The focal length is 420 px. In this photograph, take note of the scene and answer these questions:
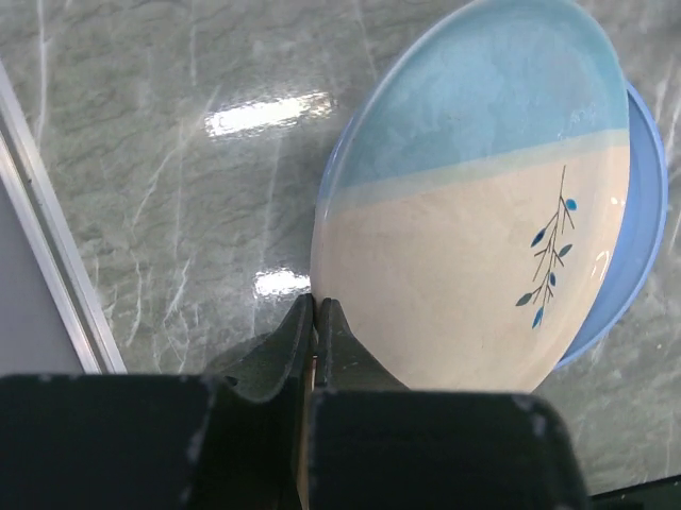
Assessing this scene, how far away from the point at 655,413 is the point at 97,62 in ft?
1.42

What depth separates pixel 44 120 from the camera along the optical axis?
0.733 ft

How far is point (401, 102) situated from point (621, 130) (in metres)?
0.13

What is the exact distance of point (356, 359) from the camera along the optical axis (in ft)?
0.29

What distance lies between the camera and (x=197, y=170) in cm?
23.6

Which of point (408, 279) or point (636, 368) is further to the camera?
point (636, 368)

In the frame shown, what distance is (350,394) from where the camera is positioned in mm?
33

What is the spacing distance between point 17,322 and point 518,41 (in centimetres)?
31.1

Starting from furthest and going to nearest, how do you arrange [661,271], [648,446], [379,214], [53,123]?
[648,446]
[661,271]
[53,123]
[379,214]

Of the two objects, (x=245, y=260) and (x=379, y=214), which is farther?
(x=245, y=260)

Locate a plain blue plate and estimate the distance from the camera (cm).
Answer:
(645, 213), 23.8 cm

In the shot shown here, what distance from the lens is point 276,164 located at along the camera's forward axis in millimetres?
239

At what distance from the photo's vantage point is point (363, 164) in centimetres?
15.0

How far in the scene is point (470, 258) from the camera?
0.19m

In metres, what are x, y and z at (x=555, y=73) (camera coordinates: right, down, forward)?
(0.094, -0.080, 0.179)

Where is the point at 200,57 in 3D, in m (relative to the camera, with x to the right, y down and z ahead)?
(-0.074, -0.107, 0.221)

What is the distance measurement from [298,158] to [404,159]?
9.5 centimetres

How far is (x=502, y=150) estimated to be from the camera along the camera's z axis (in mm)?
182
